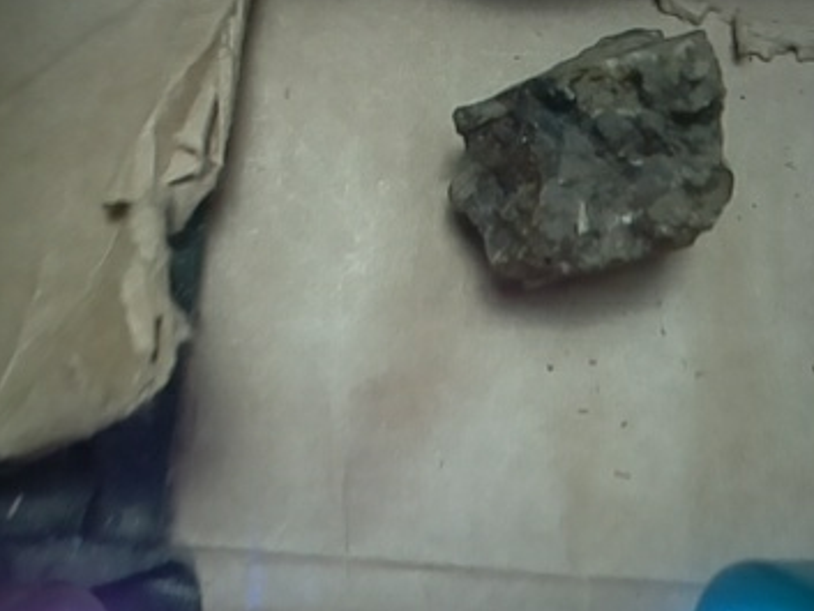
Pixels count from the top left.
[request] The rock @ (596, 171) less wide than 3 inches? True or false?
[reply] True
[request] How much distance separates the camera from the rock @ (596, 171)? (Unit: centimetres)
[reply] 9.4 centimetres
